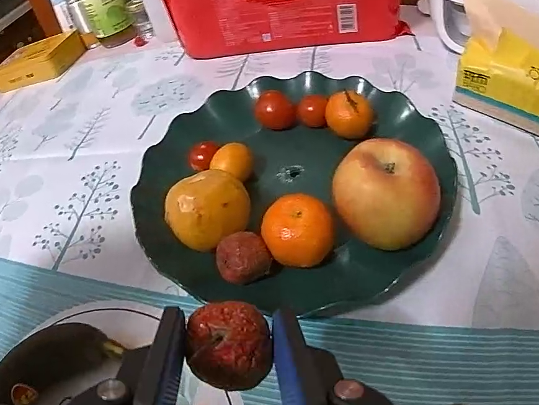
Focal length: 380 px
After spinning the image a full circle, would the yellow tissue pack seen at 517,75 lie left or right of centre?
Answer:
right
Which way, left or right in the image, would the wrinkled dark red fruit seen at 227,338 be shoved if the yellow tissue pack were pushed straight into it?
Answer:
left
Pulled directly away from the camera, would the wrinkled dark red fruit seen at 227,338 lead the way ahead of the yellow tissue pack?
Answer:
no
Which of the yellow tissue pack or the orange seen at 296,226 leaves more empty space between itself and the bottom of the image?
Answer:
the yellow tissue pack
